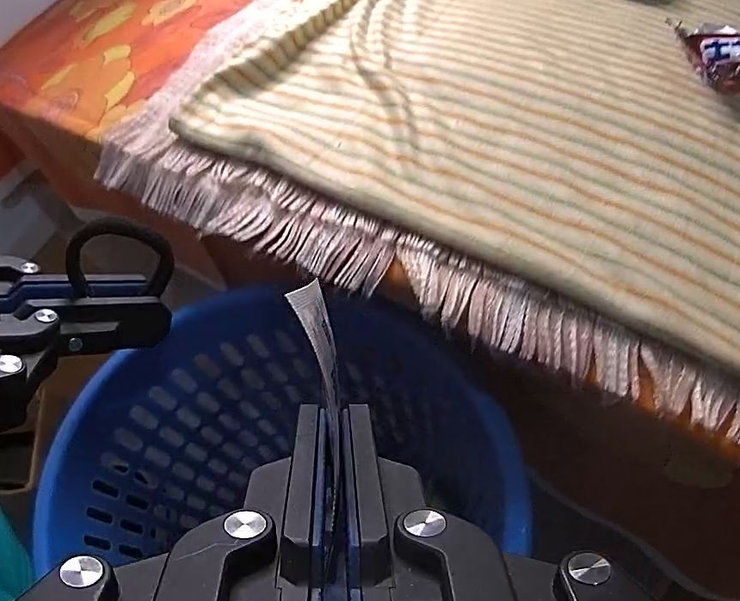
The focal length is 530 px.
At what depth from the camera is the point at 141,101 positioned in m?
0.327

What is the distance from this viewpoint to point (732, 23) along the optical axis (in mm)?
236

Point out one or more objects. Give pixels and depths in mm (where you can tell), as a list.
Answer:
- black hair band (120, 254)
- blue basket (172, 401): 317 mm
- white printed sachet (323, 340)

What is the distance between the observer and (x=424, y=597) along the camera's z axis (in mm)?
70

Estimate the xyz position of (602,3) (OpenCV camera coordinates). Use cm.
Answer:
(14.5, -17.7, 26.2)

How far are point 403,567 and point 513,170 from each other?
0.577 feet

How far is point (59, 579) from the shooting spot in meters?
0.059

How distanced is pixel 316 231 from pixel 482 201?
0.070m

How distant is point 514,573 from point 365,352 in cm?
21.4

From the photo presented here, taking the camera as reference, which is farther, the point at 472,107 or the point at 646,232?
the point at 472,107

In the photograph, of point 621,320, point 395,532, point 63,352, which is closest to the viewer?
point 395,532

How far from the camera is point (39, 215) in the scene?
74.6 centimetres

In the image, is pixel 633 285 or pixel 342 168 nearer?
pixel 633 285

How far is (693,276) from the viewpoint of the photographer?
17.1 centimetres

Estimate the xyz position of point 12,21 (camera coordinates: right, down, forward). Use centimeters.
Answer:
(-52.3, -41.4, 57.0)

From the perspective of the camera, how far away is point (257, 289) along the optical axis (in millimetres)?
282

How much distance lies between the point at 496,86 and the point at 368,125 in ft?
0.217

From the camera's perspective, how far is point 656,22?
0.246 meters
